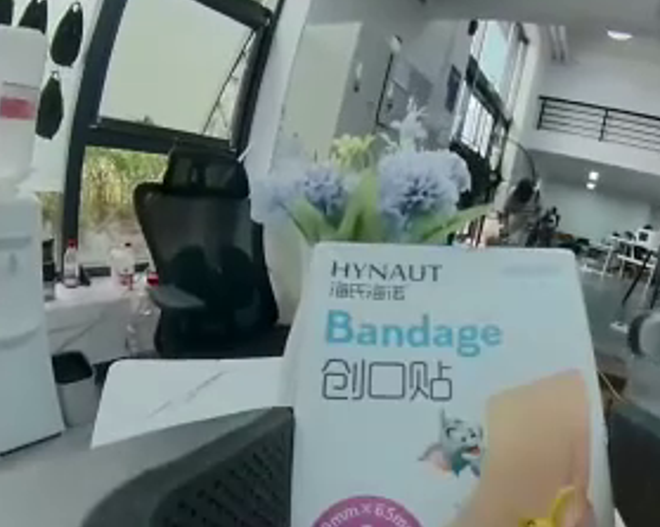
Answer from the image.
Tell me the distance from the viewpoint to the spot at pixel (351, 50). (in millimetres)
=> Somewhere near 1643 millimetres.
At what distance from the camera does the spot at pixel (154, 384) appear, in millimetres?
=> Around 535 millimetres.
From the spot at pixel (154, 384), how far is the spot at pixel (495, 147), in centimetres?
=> ~505.2 centimetres
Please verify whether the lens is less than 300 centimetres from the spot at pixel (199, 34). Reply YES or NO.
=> YES
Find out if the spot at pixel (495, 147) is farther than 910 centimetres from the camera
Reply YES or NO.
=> NO
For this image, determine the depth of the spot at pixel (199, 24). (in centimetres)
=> It's 179.2 centimetres away.
